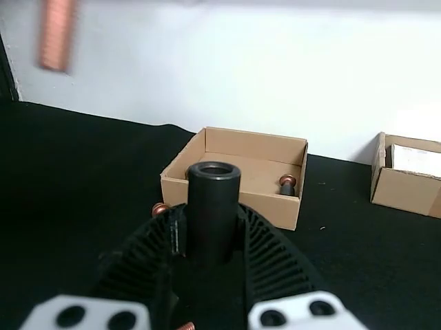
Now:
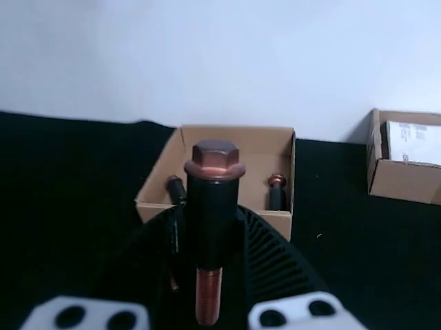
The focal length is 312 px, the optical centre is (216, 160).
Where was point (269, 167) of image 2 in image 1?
[280, 171]
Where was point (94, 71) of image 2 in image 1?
[134, 75]
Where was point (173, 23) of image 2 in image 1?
[211, 39]
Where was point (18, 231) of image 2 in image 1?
[47, 193]
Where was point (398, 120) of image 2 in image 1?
[402, 144]
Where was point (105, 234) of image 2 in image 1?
[127, 204]
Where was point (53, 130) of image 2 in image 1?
[86, 123]
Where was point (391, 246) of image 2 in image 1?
[388, 243]
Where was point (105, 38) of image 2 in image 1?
[149, 47]
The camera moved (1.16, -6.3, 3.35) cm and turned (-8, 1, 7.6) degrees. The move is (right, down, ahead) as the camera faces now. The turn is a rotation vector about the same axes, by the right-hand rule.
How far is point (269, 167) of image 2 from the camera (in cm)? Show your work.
Same point in image 1: (280, 171)
Lens distortion: small
Without the rotation = (280, 171) rotated by (8, -1, -7.6) degrees = (273, 119)
Parallax in y = 119 - 167 = -48 px
Pixels from centre = 119 - 160 = -41 px
Depth = (focal length × move down - pixels from centre × move ahead) / parallax = (312 × (-6.3) - (-41) × 3.35) / (-48) = (-1965.6 - (-137.35)) / (-48) = -1828.25 / (-48) = 38.1 cm
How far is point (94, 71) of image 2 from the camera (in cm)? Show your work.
Same point in image 1: (134, 75)
Lens distortion: small
Without the rotation = (134, 75) rotated by (8, -1, -7.6) degrees = (110, 38)
Parallax in y = 38 - 71 = -33 px
Pixels from centre = 38 - 160 = -122 px
Depth = (focal length × move down - pixels from centre × move ahead) / parallax = (312 × (-6.3) - (-122) × 3.35) / (-33) = (-1965.6 - (-408.7)) / (-33) = -1556.9 / (-33) = 47.2 cm
